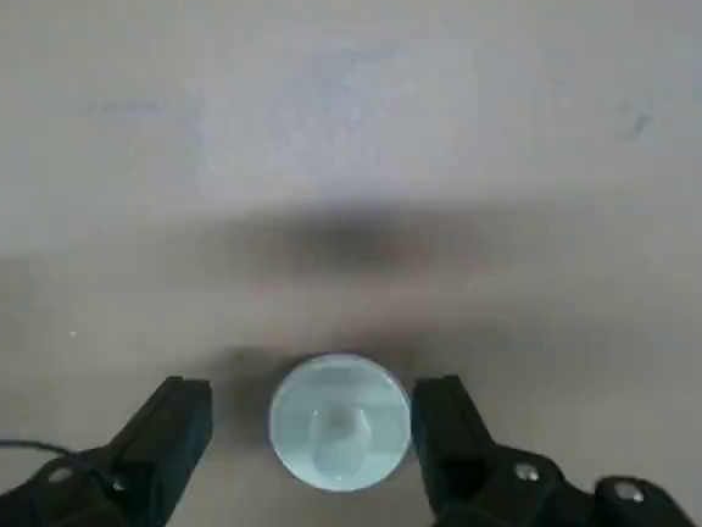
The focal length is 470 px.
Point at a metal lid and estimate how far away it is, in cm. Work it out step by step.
Position in the image: (339, 421)
Edge pixels: (340, 354), (340, 491)
Apparent size = 491 - 354 = 137 px
Real size ≈ 5.9 cm
Distance from the camera = focal length * real size / apparent size = 470 * 5.9 / 137 = 20.2 cm
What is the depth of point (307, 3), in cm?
18.5
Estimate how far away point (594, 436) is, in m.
0.20
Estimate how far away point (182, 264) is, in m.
0.20
